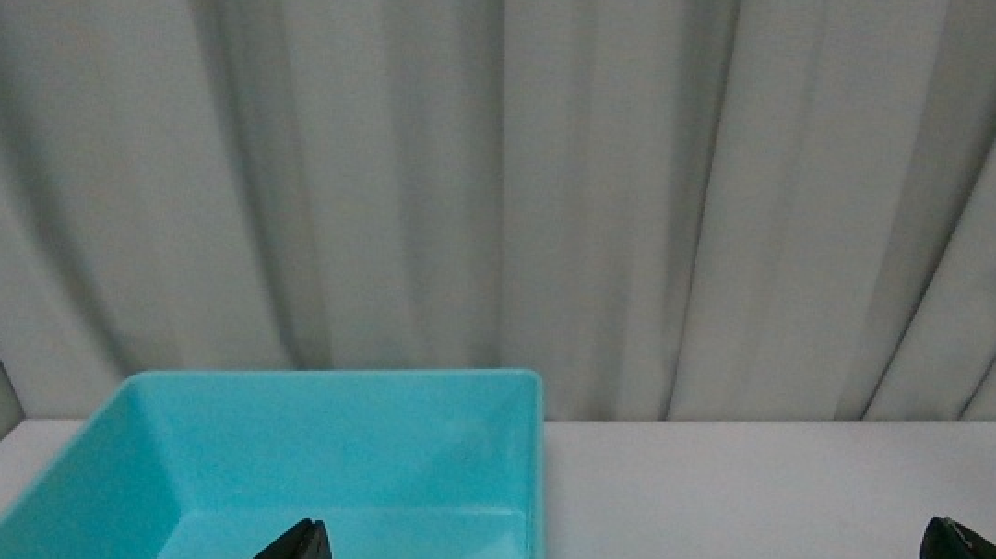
Measured at the fingertips, my distance to the teal bin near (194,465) is 16.7 inches.
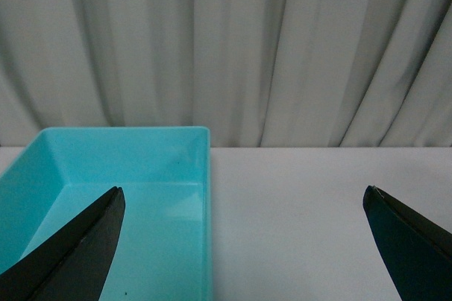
Measured at the fingertips, my distance to the turquoise bin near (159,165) is 14.6 inches.
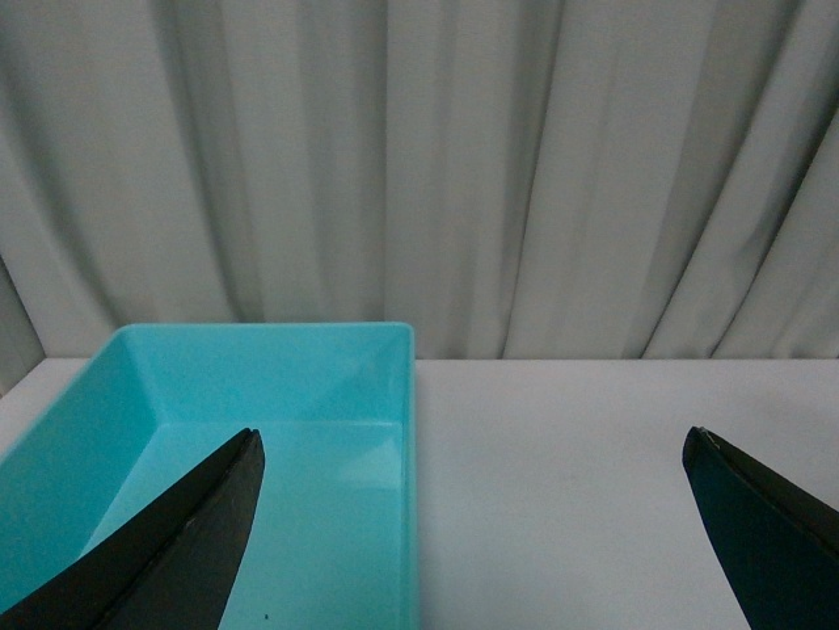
Measured at the fingertips, my distance to the turquoise bin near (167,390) is 16.6 inches.
